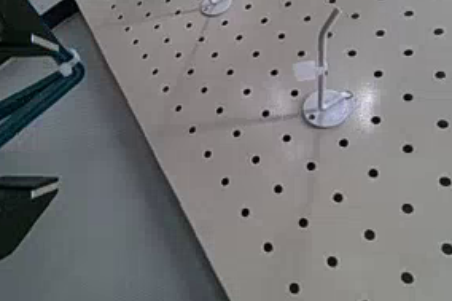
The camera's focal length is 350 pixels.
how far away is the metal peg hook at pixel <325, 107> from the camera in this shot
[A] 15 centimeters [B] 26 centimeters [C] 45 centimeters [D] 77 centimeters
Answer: [B] 26 centimeters
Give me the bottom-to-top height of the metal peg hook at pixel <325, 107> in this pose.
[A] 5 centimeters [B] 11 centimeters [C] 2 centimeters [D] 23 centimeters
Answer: [C] 2 centimeters
